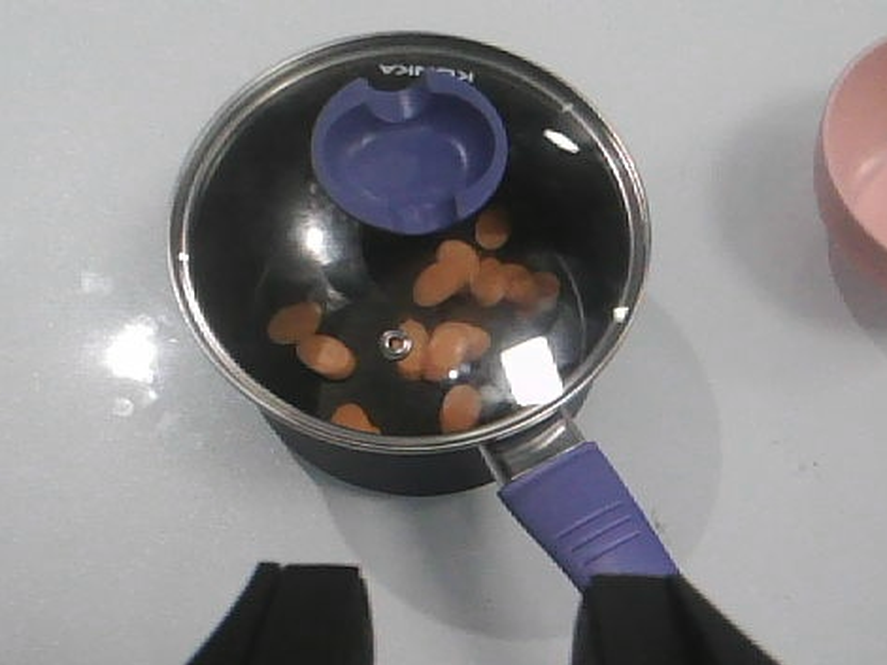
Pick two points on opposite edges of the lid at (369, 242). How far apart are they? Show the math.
True span ≈ 16.7 cm
Edge pixels: (172, 242), (646, 242)
Span in pixels = 646 − 172 = 474 px
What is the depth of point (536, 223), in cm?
37.9
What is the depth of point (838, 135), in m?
0.411
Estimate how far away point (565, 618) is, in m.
0.373
